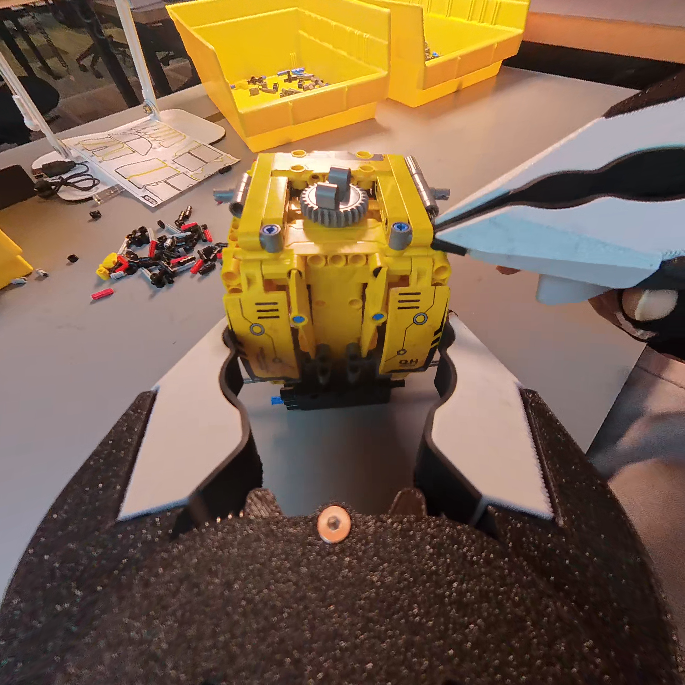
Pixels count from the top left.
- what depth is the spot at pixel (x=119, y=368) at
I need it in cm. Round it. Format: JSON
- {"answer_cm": 21}
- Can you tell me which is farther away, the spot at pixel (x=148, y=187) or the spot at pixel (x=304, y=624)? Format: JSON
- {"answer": "spot at pixel (x=148, y=187)"}
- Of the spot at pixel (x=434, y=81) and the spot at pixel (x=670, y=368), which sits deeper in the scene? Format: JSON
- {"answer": "spot at pixel (x=434, y=81)"}
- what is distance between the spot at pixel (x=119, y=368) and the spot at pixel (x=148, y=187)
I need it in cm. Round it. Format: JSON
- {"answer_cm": 25}
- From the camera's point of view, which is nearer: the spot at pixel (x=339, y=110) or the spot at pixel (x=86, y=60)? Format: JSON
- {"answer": "spot at pixel (x=339, y=110)"}
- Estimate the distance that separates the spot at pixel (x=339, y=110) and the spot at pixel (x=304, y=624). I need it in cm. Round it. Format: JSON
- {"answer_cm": 47}
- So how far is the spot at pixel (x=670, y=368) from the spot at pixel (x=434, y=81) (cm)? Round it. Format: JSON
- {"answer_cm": 44}
